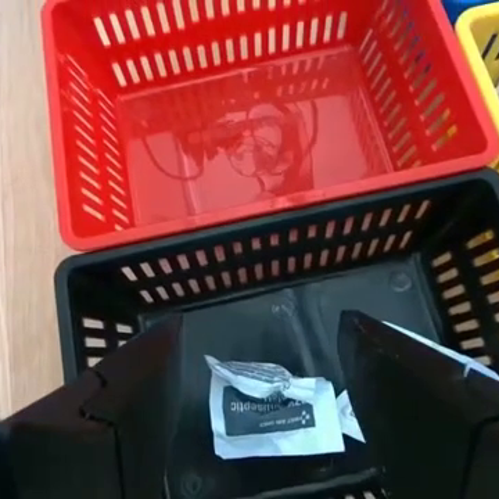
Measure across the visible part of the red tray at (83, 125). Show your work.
Actual size ~ 15.2 cm
Opposite edges: (51, 126), (477, 89)
Size in the image = sqrt((477 - 51)**2 + (126 - 89)**2) = 428 px
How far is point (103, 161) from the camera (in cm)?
19.6
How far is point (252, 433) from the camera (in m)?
0.173
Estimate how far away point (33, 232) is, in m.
0.217
